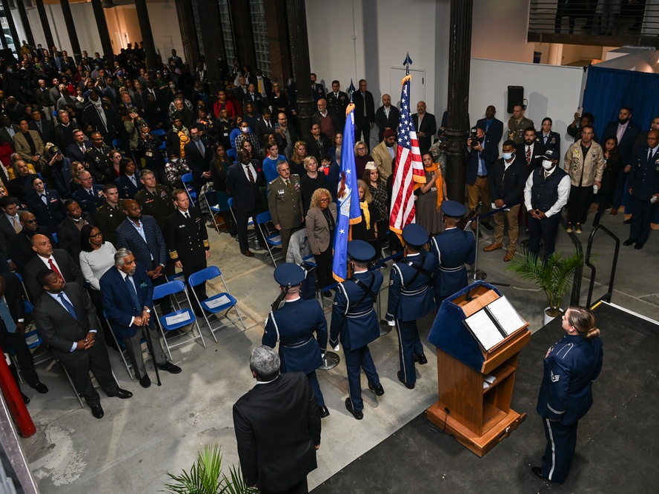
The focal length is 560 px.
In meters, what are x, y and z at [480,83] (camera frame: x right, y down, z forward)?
(3.11, -3.37, 11.45)

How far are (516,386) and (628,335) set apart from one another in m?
1.59

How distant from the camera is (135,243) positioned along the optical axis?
22.8 feet

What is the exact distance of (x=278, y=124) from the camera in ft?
36.4

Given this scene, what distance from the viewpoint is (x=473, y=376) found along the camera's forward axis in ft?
16.0

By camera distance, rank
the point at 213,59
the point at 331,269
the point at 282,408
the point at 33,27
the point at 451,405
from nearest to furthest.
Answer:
1. the point at 282,408
2. the point at 451,405
3. the point at 331,269
4. the point at 213,59
5. the point at 33,27

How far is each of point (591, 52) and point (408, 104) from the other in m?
12.0

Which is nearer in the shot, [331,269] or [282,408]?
[282,408]

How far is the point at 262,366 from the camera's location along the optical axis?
382 cm

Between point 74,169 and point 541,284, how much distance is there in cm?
671

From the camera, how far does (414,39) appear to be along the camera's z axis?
40.6 ft

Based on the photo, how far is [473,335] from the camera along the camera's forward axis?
15.2 feet

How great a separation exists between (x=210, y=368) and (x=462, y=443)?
10.3 ft

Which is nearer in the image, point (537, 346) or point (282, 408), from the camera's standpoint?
point (282, 408)

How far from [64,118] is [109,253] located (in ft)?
20.4

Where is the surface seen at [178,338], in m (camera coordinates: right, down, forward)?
(-2.00, 1.21, 7.43)

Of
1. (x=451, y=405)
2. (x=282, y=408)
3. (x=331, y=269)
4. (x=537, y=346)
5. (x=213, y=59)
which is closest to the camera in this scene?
(x=282, y=408)

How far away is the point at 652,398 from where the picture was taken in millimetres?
5472

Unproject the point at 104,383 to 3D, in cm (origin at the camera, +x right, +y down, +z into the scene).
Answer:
(-255, 155, 636)

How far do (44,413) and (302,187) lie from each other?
4.39 m

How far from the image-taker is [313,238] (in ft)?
24.1

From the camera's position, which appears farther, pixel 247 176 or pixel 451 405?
pixel 247 176

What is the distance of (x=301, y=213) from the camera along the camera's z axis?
330 inches
